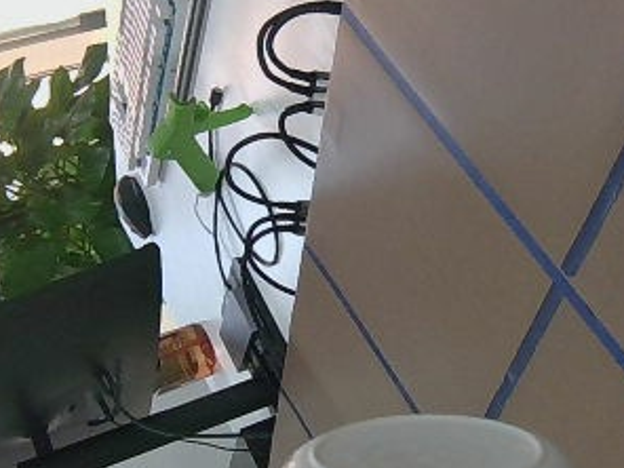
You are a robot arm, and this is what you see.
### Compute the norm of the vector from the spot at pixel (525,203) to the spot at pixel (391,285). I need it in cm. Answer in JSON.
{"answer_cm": 19.3}

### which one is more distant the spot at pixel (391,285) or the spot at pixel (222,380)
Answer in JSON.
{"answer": "spot at pixel (222,380)"}

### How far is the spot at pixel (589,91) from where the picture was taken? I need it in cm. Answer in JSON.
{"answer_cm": 45.1}

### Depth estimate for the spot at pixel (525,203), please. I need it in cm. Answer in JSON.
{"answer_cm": 52.2}

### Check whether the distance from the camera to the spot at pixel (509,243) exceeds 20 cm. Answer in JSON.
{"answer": true}

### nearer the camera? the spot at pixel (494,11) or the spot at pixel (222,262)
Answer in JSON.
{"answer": "spot at pixel (494,11)"}

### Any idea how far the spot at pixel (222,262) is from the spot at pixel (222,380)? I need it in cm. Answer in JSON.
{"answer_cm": 26.2}

